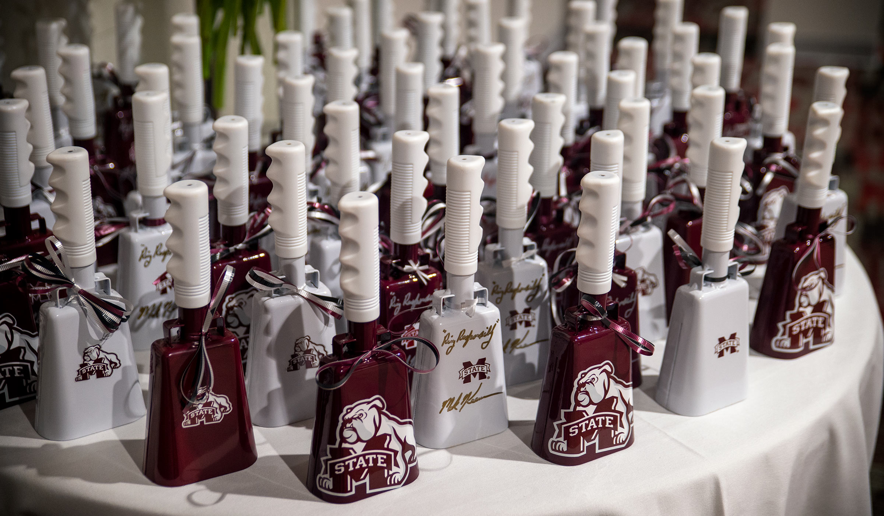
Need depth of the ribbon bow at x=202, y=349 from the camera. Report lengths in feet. Maybe 4.3 feet.
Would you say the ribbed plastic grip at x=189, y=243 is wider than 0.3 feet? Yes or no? No
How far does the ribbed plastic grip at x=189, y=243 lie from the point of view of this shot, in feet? Roughly 4.2 feet.
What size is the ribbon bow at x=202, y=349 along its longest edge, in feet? I'd guess 0.4 feet.
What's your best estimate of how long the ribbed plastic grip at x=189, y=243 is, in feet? About 0.4 feet, I think.
